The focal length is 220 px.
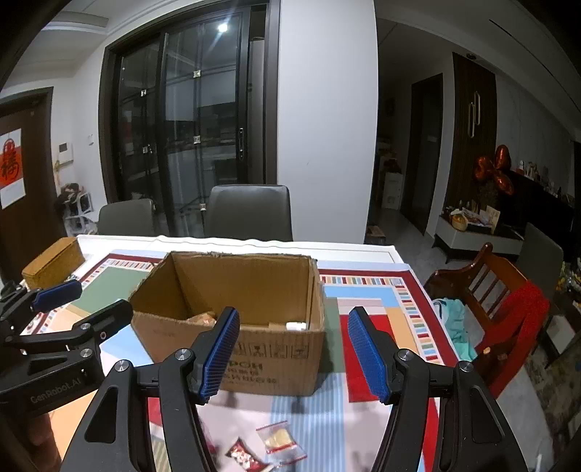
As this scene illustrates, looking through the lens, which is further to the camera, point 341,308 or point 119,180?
point 119,180

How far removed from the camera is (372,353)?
0.082 m

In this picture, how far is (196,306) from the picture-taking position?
375mm

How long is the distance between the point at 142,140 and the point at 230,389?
6.328ft

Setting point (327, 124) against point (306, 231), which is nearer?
point (327, 124)

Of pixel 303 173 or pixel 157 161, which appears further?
pixel 157 161

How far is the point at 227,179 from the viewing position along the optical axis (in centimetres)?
148.3

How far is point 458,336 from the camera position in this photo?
51.5 cm

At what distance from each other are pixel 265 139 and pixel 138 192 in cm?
128.3

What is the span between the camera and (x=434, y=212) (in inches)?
89.70

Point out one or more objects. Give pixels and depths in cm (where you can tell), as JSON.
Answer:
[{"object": "yellow snack", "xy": [280, 441], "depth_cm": 20.1}, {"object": "red-white packet", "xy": [245, 458]}, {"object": "wooden chair", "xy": [497, 300]}]

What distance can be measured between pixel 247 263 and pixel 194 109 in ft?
4.872

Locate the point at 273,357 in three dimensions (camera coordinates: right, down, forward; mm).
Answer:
(-21, 112, 214)

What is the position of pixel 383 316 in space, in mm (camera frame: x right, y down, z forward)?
(181, 133, 415)

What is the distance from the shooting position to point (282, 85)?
3.448 feet

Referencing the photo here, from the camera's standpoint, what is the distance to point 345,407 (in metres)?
0.251

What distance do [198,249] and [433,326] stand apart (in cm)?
65.8

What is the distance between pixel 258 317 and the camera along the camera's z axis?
1.245ft
